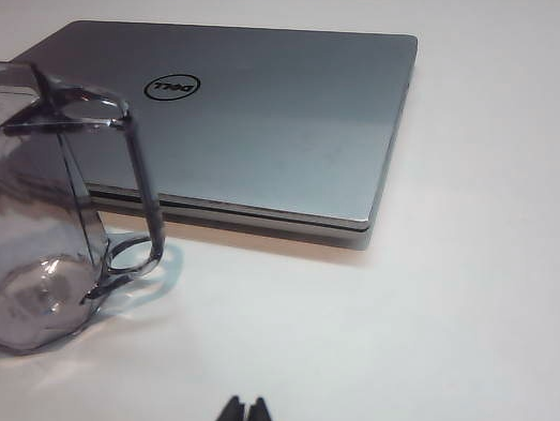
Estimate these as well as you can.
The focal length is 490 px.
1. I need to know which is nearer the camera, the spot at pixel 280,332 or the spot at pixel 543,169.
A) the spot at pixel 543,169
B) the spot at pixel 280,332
B) the spot at pixel 280,332
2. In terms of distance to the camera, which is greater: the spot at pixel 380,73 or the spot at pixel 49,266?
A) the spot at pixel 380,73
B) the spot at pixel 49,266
A) the spot at pixel 380,73
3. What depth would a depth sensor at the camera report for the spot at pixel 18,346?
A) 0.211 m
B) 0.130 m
A) 0.211 m
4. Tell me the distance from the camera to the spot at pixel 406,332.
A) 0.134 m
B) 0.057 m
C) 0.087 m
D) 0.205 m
D) 0.205 m
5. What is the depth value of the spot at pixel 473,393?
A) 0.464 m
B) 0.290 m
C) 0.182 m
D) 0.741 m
C) 0.182 m
